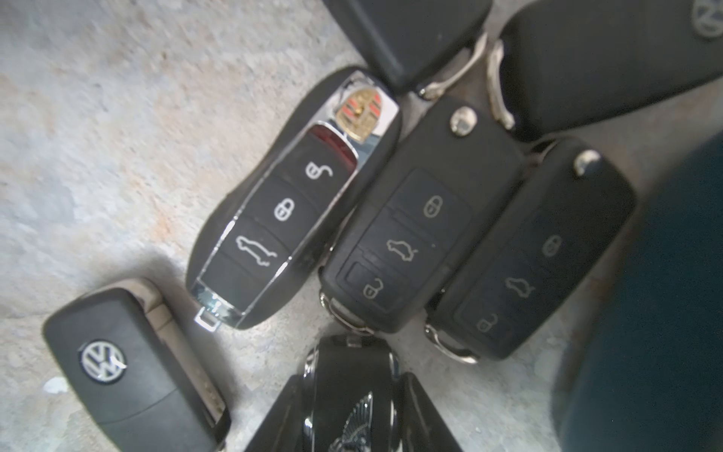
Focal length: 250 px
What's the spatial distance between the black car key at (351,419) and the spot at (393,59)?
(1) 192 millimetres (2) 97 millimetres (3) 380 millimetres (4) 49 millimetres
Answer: 2
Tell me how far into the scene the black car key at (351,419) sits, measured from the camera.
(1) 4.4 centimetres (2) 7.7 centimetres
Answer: 2
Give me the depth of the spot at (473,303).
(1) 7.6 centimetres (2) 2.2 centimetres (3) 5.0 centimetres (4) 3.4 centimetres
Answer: 1
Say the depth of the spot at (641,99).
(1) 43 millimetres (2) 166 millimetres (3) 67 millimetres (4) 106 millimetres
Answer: 3
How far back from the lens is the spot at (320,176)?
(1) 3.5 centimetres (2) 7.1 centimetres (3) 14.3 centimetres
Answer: 2
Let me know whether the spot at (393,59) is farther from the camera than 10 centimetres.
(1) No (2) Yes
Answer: 1
